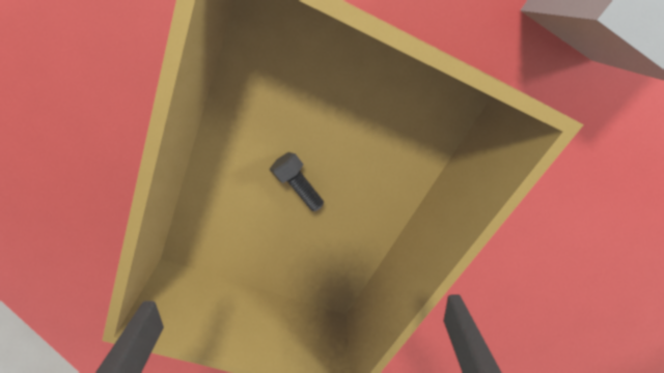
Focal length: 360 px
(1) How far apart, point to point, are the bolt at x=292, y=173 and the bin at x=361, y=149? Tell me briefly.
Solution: Approximately 42 mm.
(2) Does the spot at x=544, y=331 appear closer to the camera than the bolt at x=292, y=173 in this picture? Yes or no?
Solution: No
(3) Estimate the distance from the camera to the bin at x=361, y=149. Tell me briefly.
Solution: Somewhere near 203 mm.
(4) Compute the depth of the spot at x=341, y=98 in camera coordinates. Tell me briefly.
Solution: Around 188 mm.
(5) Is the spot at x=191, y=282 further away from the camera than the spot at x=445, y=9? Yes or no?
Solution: Yes
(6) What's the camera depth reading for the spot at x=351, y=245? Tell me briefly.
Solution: Close to 236 mm.
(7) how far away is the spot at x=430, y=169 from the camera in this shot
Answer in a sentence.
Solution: The spot at x=430, y=169 sits about 210 mm away.
